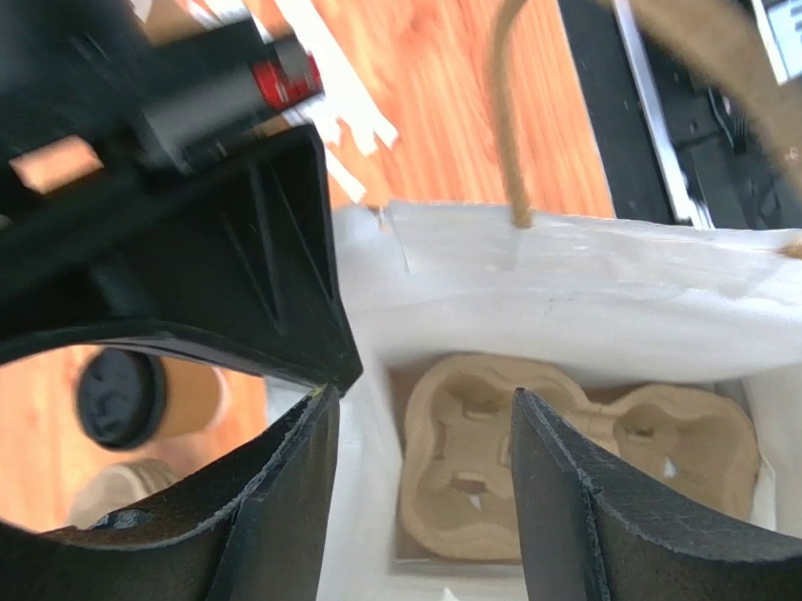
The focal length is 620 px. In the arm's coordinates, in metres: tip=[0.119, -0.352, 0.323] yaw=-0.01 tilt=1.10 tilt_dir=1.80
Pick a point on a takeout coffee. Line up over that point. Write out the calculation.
Takeout coffee: pixel (150, 398)
Going straight down, the gripper lands at: (617, 427)
Offset right in the picture ≈ -0.321 m
Offset up in the picture ≈ 0.020 m
Picture right, in the arm's axes = (cos(yaw), sin(yaw)) = (cos(-0.01), sin(-0.01)) = (1.000, -0.010)
Picture up, in the arm's axes = (-sin(yaw), cos(yaw)) = (0.010, 1.000)
Move = offset right × picture right + offset up × picture up = -0.321 × (1.000, -0.010) + 0.020 × (0.010, 1.000) = (-0.321, 0.023) m
New position = tip + move = (0.119, -0.352) + (-0.321, 0.023) = (-0.202, -0.329) m
Length of the move = √((-0.321)² + 0.023²) = 0.322 m
Already lined up (within 0.02 m)? 0.322 ≥ 0.02, so no
